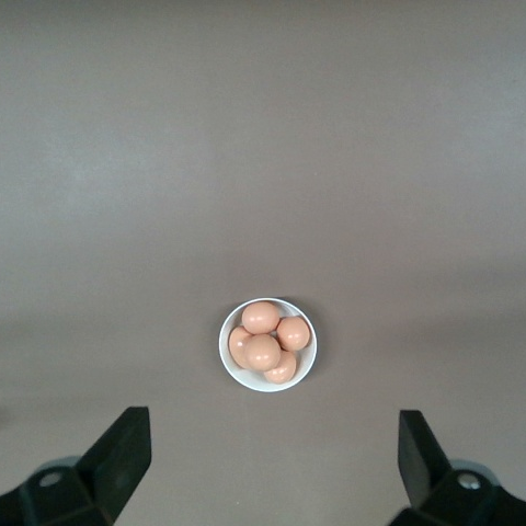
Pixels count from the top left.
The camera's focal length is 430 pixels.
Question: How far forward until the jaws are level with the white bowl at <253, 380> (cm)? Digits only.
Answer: 35.2

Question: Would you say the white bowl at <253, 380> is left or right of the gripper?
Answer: left

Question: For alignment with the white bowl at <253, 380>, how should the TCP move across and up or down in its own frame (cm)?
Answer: left: 5.1 and down: 12.6

